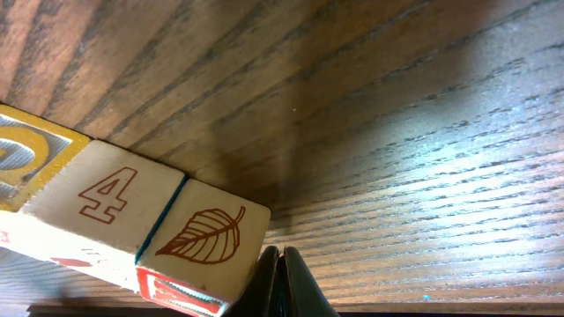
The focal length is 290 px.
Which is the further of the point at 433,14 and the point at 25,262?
the point at 25,262

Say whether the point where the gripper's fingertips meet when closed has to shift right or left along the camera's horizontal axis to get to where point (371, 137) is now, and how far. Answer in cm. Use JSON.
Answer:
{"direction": "right", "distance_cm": 2.1}

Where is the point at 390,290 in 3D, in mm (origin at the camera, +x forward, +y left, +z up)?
(115, -45, -54)

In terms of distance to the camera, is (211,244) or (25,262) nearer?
(211,244)

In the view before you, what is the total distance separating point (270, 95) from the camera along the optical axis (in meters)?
0.064

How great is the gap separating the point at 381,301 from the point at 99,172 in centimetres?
12.1

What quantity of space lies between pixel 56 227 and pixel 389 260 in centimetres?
10.0

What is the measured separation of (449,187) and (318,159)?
0.108ft

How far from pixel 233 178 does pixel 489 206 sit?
0.069 m

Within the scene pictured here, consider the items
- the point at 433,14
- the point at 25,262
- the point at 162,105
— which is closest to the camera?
the point at 433,14

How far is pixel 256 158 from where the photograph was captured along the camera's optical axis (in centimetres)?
7.9

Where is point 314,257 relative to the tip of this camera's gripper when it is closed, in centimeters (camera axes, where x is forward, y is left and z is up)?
(1.6, -1.4, -0.4)

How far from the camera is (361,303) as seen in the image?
0.130 metres

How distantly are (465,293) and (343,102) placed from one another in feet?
0.304

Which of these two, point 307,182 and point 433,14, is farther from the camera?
point 307,182

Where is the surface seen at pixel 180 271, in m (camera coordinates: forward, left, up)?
(0.073, 0.025, -0.029)

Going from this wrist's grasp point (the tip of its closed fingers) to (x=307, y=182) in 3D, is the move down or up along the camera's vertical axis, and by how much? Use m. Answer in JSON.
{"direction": "up", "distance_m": 0.028}

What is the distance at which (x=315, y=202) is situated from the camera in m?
0.087

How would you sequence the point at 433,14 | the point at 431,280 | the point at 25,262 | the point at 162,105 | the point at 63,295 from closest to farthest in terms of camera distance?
the point at 433,14, the point at 162,105, the point at 431,280, the point at 25,262, the point at 63,295

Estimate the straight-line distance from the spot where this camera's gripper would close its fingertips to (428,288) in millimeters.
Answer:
60

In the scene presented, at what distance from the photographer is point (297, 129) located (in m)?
0.069

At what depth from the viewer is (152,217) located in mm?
78

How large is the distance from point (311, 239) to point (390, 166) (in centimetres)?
4.4

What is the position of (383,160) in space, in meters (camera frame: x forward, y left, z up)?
(0.069, -0.025, -0.001)

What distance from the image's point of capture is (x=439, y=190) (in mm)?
72

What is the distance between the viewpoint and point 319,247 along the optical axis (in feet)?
0.342

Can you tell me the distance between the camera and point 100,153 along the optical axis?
3.37 inches
